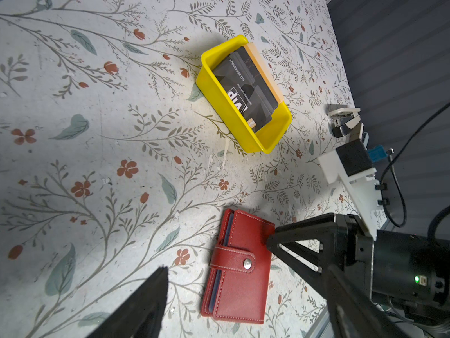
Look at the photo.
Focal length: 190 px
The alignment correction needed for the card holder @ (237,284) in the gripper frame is 0.8 cm to the left and 10.5 cm down.
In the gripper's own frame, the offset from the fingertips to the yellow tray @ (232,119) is 1.6 cm to the left, 3.3 cm up and 17.6 cm forward.
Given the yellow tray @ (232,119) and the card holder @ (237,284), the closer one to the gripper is the card holder.
